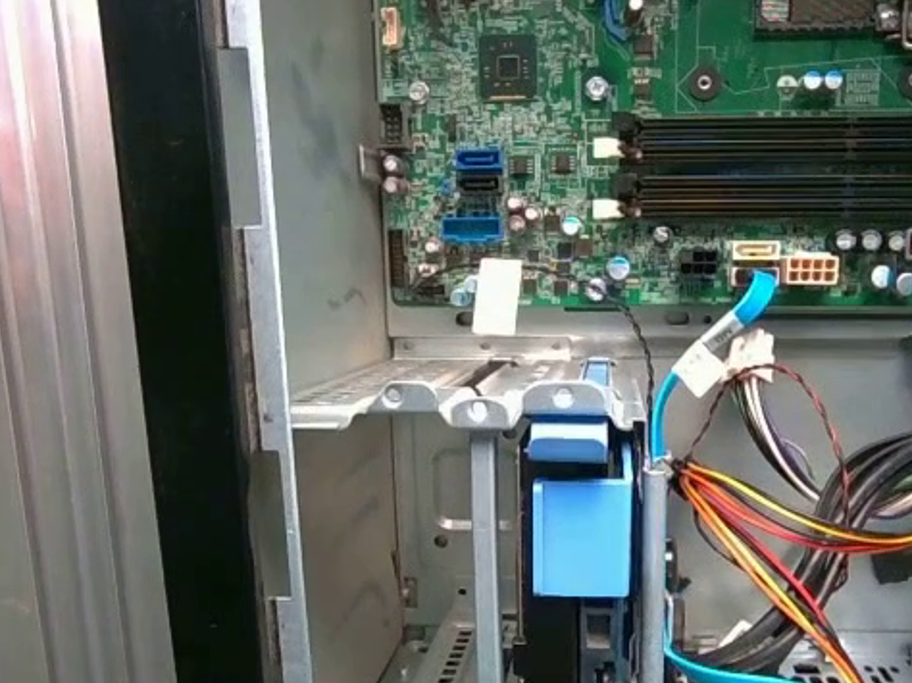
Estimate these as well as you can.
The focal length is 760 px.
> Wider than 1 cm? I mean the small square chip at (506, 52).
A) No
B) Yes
B
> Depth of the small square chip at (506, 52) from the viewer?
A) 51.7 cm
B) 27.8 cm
B
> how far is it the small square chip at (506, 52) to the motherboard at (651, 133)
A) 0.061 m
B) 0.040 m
A
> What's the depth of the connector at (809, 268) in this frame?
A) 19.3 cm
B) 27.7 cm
B
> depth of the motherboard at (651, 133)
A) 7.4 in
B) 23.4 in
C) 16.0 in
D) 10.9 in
D
